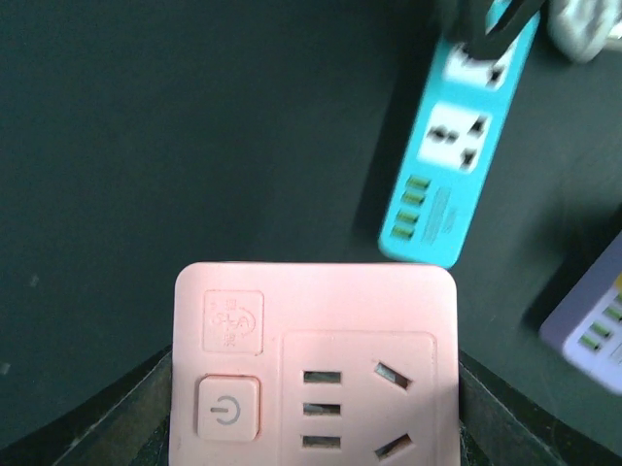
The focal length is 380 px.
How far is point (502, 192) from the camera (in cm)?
25.2
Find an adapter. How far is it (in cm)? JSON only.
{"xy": [323, 364], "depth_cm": 8.0}
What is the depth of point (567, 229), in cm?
24.8
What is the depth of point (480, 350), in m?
0.26
